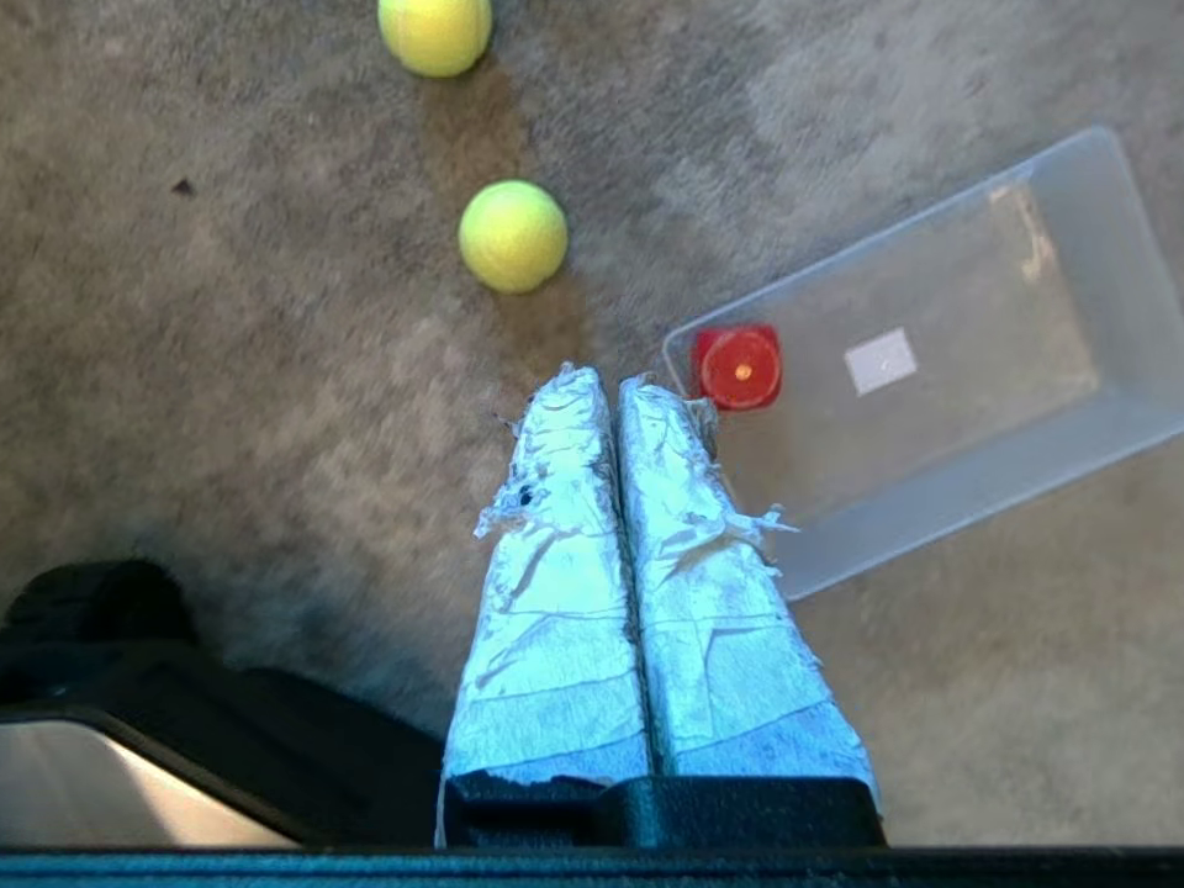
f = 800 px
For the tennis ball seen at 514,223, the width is 6.4 centimetres.
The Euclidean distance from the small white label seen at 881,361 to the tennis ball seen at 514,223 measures 25.7 centimetres.
